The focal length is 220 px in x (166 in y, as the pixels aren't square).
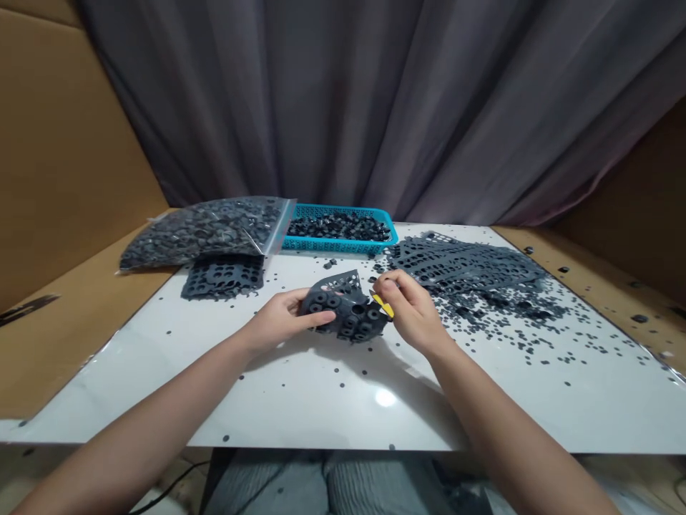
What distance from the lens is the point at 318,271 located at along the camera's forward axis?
460mm

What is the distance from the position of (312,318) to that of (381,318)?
7.9cm

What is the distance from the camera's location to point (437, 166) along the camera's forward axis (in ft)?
1.776

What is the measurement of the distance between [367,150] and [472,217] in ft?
1.393

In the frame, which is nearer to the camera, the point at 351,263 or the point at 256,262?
the point at 256,262

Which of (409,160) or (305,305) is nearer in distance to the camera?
(305,305)

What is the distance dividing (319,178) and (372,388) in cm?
57.5

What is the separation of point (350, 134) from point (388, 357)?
0.549 meters

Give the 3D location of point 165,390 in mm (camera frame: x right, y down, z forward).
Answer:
(-170, 169, 207)

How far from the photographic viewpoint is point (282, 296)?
265 millimetres

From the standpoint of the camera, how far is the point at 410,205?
638 mm

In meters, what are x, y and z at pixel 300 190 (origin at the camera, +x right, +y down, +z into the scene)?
(-0.118, -0.247, 0.603)

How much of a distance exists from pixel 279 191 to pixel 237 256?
0.943ft

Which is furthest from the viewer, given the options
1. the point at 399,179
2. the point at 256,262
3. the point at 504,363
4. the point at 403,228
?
the point at 403,228

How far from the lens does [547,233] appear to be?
0.705m

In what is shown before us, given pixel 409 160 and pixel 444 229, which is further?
pixel 444 229

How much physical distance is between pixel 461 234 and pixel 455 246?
0.349 feet

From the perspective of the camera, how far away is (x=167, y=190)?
0.563 m

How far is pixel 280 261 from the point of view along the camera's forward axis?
47.3 centimetres

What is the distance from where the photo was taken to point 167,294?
36.8cm

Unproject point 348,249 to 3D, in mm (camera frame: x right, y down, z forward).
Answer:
(10, -24, 501)

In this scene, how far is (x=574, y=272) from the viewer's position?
1.772 ft

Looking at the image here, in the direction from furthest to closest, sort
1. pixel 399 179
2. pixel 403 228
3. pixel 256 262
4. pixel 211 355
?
pixel 403 228 → pixel 399 179 → pixel 256 262 → pixel 211 355
